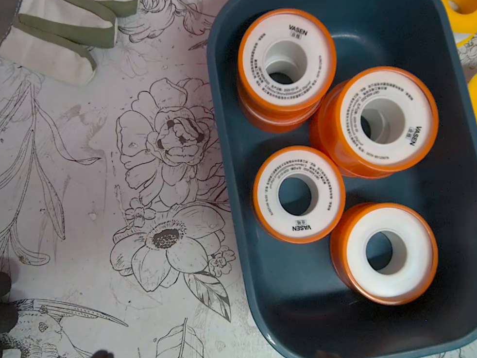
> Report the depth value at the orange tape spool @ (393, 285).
0.240 meters.
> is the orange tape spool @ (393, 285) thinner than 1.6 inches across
Nope.
